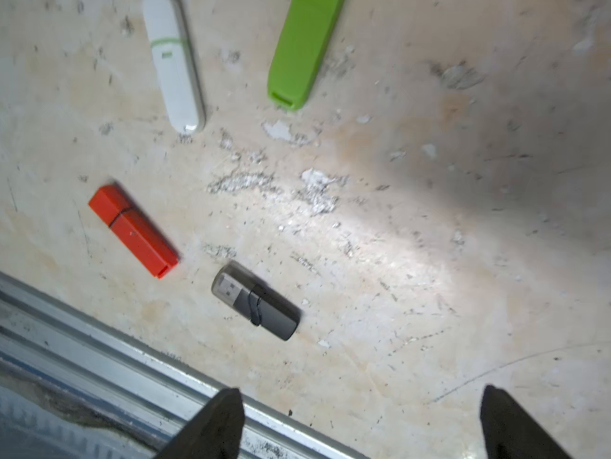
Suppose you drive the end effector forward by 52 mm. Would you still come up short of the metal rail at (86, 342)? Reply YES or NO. YES
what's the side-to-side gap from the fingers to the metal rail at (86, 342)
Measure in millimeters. left 191 mm
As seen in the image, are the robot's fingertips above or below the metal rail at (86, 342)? below
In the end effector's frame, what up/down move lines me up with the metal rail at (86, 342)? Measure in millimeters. down 82 mm
